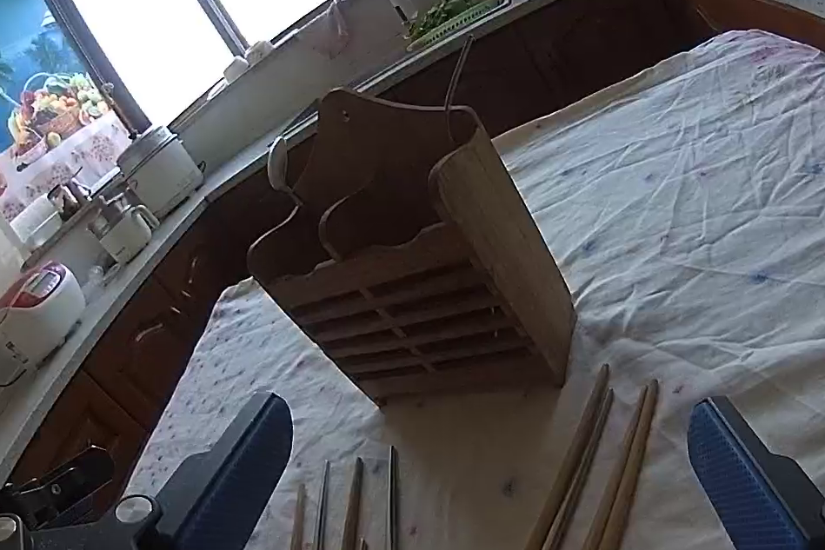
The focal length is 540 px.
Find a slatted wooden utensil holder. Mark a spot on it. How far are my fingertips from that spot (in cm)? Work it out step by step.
Where the fingertips would meet: at (490, 397), depth ≈ 12.9 cm
Slatted wooden utensil holder: at (409, 259), depth ≈ 25.9 cm
Ahead = object depth − fingertip depth = 25.9 − 12.9 = 13.0 cm
Right of the fingertips ≈ -3.8 cm
Down from the fingertips ≈ -3.2 cm
Straight-line distance = √(ahead² + right² + down²) = √(13.0² + (-3.8)² + (-3.2)²) = 13.9 cm
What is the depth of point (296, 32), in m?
1.761
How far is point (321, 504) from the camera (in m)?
0.299
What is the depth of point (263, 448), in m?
0.097
